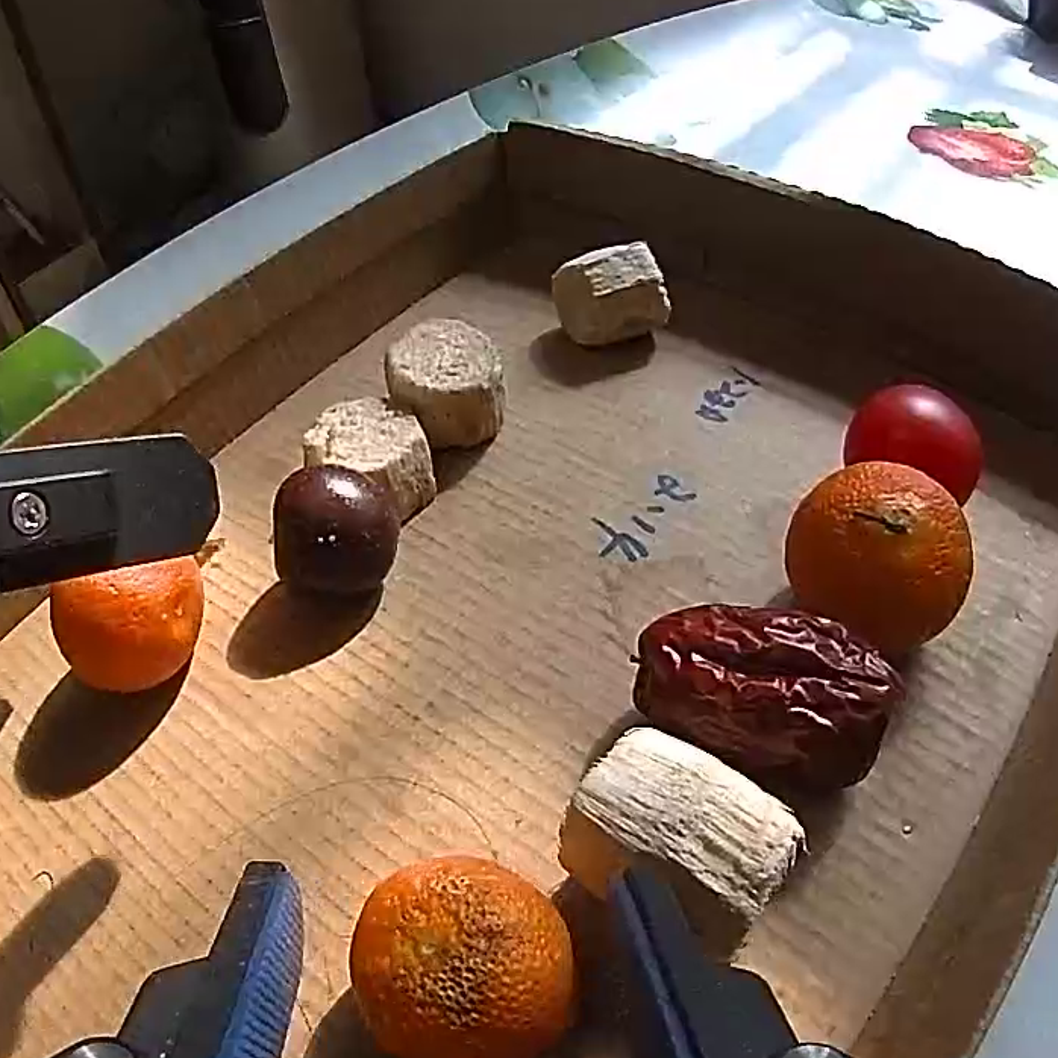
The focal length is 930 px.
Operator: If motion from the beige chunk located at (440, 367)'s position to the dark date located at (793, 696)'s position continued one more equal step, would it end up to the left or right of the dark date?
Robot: right
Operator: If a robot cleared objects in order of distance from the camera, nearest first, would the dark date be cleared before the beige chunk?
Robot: yes
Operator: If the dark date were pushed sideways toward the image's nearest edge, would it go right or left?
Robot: right
